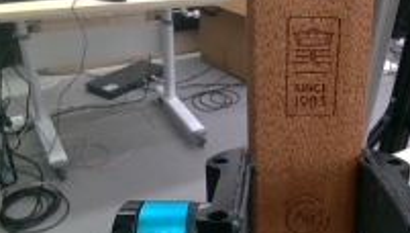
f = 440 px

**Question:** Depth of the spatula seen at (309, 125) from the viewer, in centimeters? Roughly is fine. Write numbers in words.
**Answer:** Nine centimetres.

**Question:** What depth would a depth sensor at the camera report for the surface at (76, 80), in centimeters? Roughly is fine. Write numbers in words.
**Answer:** Two hundred forty-four centimetres.

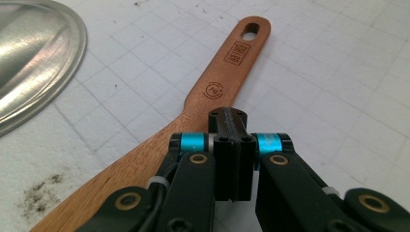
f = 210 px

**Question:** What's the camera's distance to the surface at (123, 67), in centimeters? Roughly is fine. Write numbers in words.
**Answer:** Fourteen centimetres.

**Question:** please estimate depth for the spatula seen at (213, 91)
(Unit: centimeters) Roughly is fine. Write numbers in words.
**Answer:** Eleven centimetres.

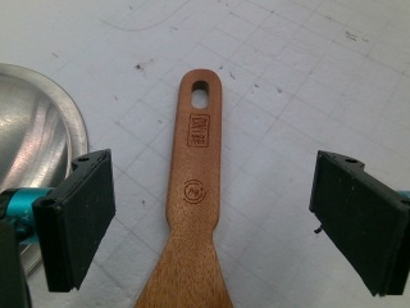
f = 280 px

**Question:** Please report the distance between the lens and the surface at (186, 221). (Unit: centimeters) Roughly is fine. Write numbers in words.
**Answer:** Twelve centimetres.

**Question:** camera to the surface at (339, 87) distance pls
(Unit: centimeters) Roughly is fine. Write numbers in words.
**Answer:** Seventeen centimetres.

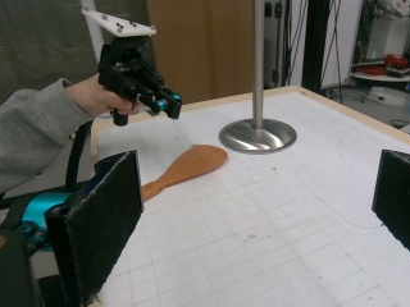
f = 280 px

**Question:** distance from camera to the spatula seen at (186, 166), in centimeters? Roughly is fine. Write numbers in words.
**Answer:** Forty-five centimetres.

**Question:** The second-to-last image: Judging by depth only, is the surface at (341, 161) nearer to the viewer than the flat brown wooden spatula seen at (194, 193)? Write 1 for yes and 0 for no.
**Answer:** 1

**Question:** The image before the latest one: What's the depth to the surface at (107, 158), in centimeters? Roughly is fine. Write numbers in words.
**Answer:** Nine centimetres.

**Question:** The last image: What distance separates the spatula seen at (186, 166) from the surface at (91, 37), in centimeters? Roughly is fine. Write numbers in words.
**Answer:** Two hundred thirty-two centimetres.

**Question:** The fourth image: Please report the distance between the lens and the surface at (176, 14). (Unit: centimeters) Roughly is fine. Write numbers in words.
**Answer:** One hundred eighty-nine centimetres.

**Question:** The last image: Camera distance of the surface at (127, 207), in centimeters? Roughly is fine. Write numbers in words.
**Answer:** Eight centimetres.

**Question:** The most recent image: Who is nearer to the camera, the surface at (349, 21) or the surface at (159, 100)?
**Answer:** The surface at (159, 100).

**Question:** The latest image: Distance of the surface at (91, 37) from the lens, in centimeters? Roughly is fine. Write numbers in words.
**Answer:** Two hundred thirty-six centimetres.

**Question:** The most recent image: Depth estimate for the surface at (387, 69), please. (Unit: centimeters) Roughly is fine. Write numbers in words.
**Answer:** Two hundred sixty-five centimetres.

